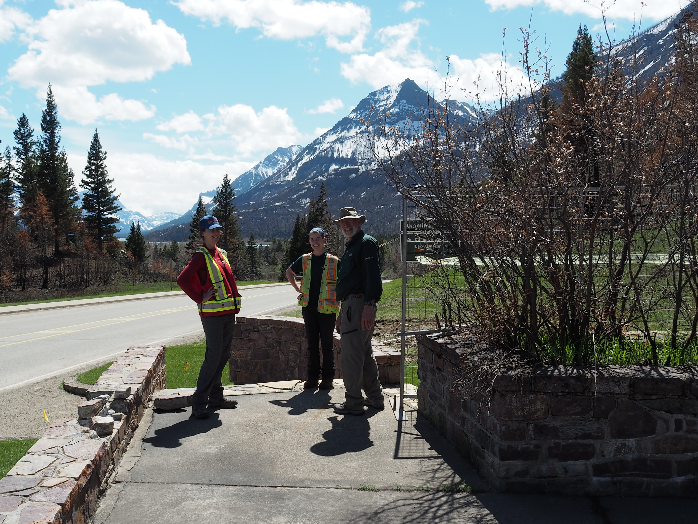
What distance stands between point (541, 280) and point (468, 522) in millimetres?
1937

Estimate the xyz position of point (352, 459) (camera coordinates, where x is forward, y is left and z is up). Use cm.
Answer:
(434, -2, -153)

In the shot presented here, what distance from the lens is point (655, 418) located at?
3620 millimetres

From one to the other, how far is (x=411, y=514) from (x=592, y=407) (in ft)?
4.38

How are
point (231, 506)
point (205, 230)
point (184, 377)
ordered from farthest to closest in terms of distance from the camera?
point (184, 377) → point (205, 230) → point (231, 506)

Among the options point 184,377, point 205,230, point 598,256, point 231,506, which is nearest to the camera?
point 231,506

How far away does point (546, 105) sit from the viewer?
4506 millimetres

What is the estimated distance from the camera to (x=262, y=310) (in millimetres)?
20458

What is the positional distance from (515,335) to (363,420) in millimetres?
1866

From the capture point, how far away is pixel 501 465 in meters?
3.65

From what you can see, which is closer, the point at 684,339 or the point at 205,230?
the point at 684,339

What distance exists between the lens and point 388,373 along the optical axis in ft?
22.7

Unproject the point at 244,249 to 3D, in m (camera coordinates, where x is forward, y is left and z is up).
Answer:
(72.48, 13.73, 1.62)

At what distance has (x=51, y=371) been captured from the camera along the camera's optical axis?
9.21m

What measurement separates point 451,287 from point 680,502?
2.25 metres

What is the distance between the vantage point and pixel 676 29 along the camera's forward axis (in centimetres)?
513

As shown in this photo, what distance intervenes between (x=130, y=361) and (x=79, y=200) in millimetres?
64674

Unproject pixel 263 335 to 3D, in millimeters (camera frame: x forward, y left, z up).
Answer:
(9059, 1386, -1199)

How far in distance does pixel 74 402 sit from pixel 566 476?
6.18 m

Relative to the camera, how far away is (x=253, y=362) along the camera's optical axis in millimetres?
9202

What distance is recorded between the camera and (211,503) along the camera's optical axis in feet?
11.7

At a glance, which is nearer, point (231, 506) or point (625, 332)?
point (231, 506)
